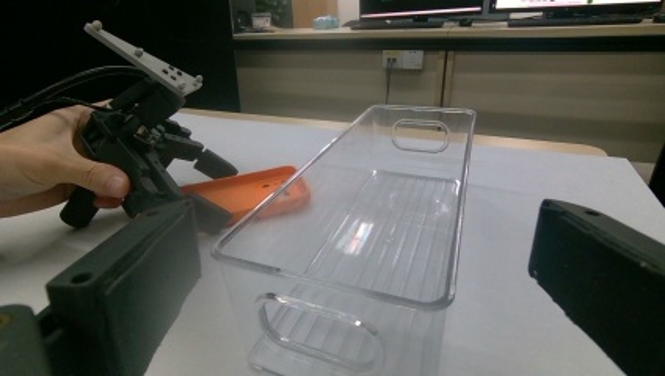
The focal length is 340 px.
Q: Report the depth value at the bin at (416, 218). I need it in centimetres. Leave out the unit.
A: 29.0
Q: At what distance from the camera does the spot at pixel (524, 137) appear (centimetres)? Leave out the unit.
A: 141.2
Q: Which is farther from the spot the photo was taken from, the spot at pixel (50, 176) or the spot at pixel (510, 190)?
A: spot at pixel (510, 190)
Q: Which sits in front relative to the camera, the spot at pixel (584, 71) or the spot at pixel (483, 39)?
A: spot at pixel (483, 39)
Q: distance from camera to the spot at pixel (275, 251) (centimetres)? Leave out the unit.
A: 19.7
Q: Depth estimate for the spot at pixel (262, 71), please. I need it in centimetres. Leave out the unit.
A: 167.8
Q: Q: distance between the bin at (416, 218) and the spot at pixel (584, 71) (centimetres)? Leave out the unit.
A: 135.5
